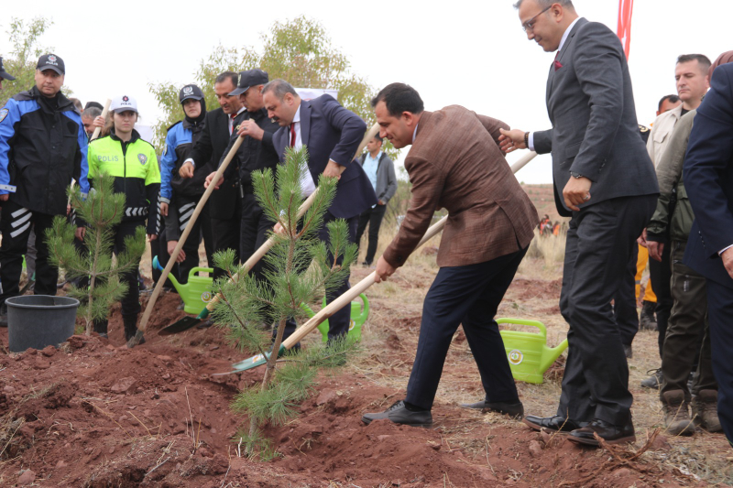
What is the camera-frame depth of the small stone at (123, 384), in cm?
353.1
